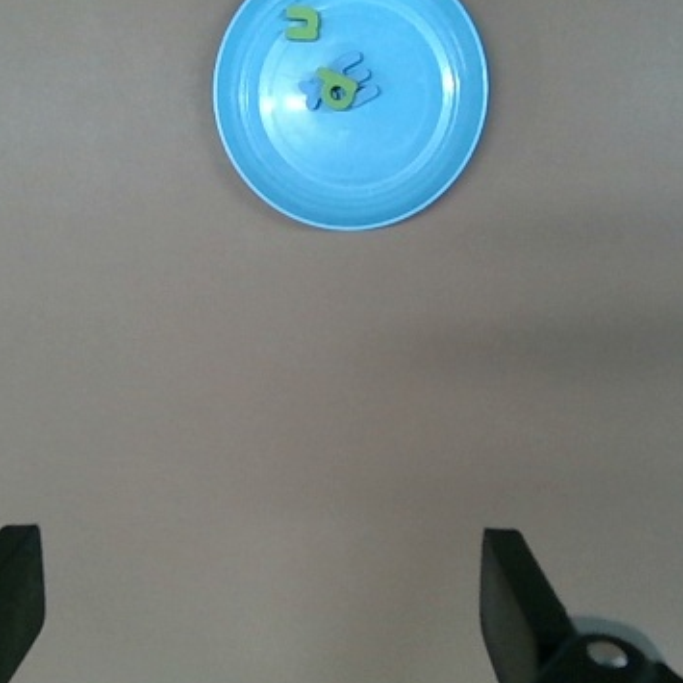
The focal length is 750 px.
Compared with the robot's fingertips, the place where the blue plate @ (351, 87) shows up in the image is higher.
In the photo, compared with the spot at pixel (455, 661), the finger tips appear higher.
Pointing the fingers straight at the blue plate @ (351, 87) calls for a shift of 41 mm to the right and 176 mm up.
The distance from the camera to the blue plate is 547 mm.
